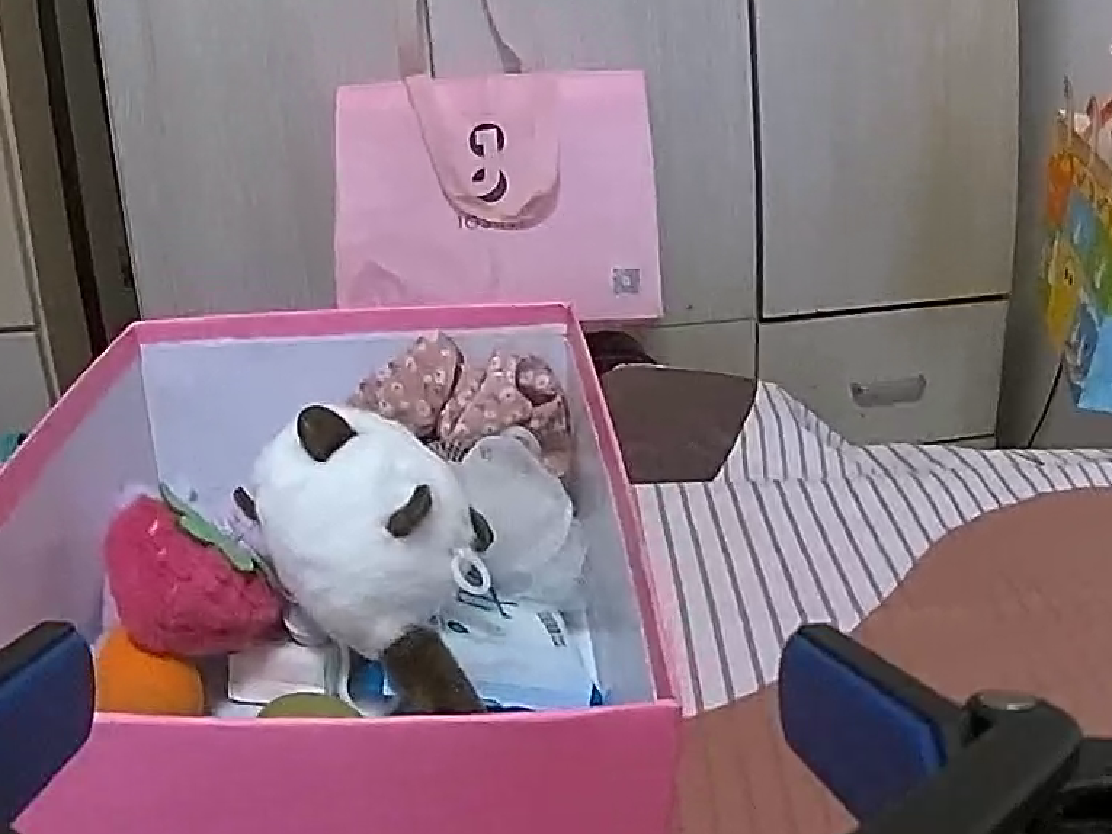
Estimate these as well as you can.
Which direction, right or left from the camera's perspective, does the red plush strawberry at column 182, row 583 travel if someone pushes it directly away from the white plush panda? left
If this image were projected onto a thin translucent screen, which side of the orange ball would the white plush panda seem to be on, left or right, to someone standing behind the screen? left
Before grasping, the arm should get the red plush strawberry at column 182, row 583 into the image centre. Should the camera yaw right or left? left
Is the pixel column number of the orange ball lower than that of the image's centre column? yes
